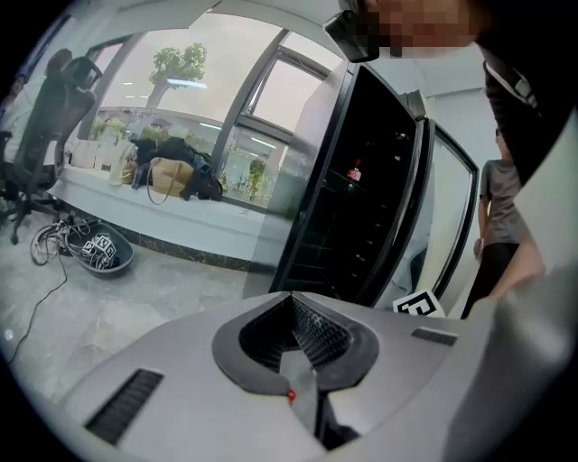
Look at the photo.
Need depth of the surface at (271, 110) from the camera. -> Around 97.5 cm.
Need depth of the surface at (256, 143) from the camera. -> Around 101.6 cm.
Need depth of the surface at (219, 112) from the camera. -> Around 82.1 cm.
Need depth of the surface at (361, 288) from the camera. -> Around 43.9 cm.
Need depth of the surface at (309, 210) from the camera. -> Around 28.4 cm.
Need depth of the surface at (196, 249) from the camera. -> Around 80.8 cm.
